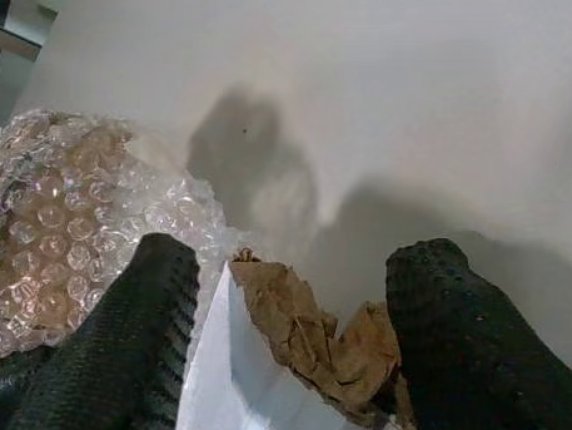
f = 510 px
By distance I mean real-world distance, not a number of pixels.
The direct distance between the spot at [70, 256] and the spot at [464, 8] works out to 13 centimetres.
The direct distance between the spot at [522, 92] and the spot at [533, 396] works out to 6 centimetres.
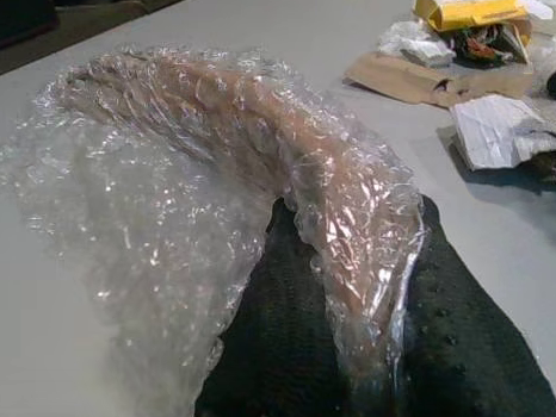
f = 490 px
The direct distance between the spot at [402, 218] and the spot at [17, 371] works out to 24 centimetres.
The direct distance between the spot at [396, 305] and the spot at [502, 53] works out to 47 centimetres.
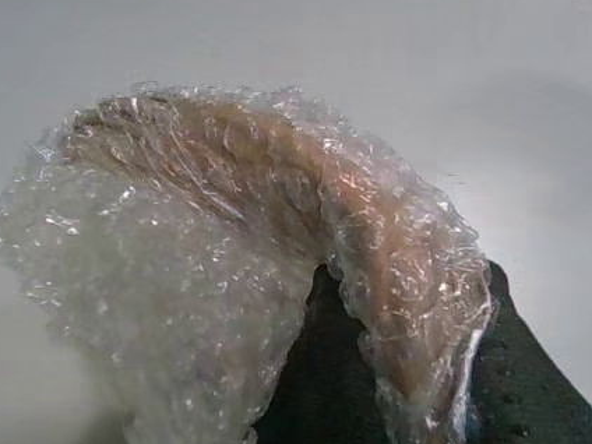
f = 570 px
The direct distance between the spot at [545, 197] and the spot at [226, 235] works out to 13 centimetres.
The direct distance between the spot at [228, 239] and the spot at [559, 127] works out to 16 centimetres.
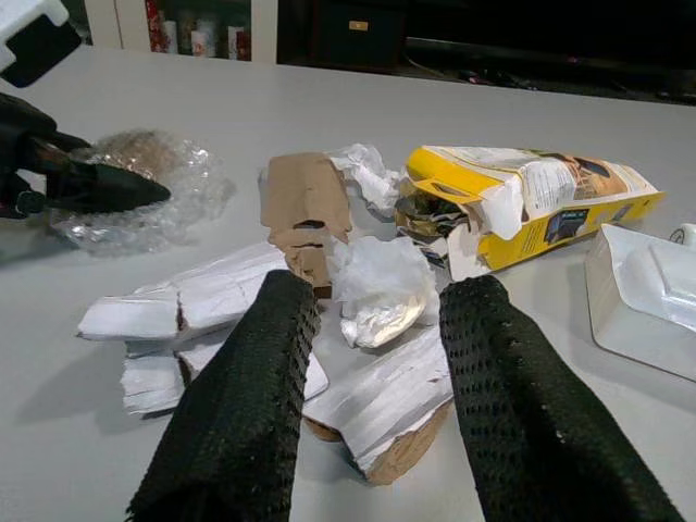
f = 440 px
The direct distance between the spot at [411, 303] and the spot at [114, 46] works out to 115 centimetres.
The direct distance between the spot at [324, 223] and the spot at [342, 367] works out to 12 centimetres.
